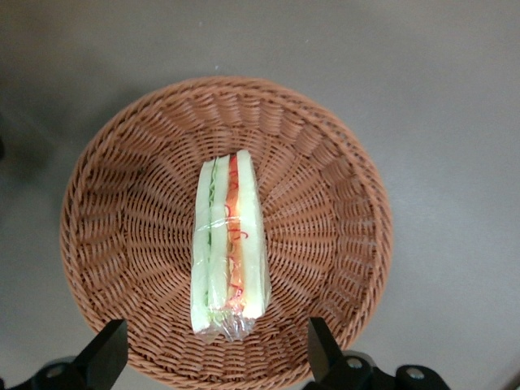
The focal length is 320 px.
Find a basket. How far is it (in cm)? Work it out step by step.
Position in the image: (325, 162)
Edges: (61, 233), (392, 233)
Apparent size = 392 - 61 = 331 px
Actual size: about 28.8 cm
Depth = focal length * actual size / apparent size = 320 * 28.8 / 331 = 27.8 cm
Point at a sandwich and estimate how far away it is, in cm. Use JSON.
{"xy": [231, 244], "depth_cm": 22.9}
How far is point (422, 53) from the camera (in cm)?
30.7
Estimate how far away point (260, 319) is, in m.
0.329
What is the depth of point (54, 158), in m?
0.315
